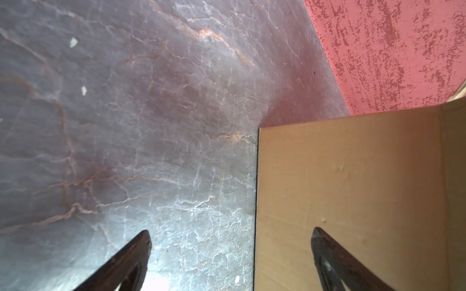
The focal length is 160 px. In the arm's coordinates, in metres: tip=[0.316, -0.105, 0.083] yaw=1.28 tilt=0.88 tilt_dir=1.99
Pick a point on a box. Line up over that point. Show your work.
Box: at (366, 177)
Where the gripper would land: (173, 208)
Offset right in the image ≈ 0.112 m
Offset up in the image ≈ 0.027 m
Image right, in the arm's axes = (cos(yaw), sin(yaw)) = (cos(1.28), sin(1.28)) = (0.287, 0.958)
Image up, in the arm's axes = (-sin(yaw), cos(yaw)) = (-0.958, 0.287)
Move = offset right * image right + offset up * image up = 0.112 * (0.287, 0.958) + 0.027 * (-0.958, 0.287) = (0.006, 0.115) m
New position = tip + move = (0.316, -0.105) + (0.006, 0.115) = (0.322, 0.010) m
Distance to move = sqrt(0.006^2 + 0.115^2) = 0.115 m
Lined up to begin with (within 0.02 m)? 0.115 >= 0.02, so no
